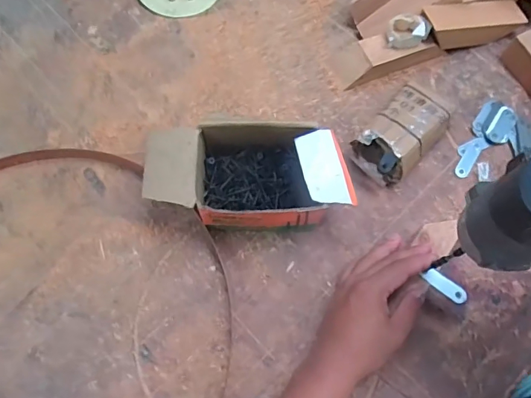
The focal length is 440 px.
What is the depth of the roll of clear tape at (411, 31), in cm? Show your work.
Edges: (386, 32), (429, 32)
True span ≈ 5.5 cm
Span in the image = 429 - 386 = 43 px
Distance from the camera = focal length × true span / span in the image = 440 × 5.5 / 43 = 56.3 cm
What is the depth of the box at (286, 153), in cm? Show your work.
Edges: (142, 178), (351, 178)
True span ≈ 22.8 cm
Span in the image = 351 - 142 = 209 px
Distance from the camera = focal length × true span / span in the image = 440 × 22.8 / 209 = 48.0 cm
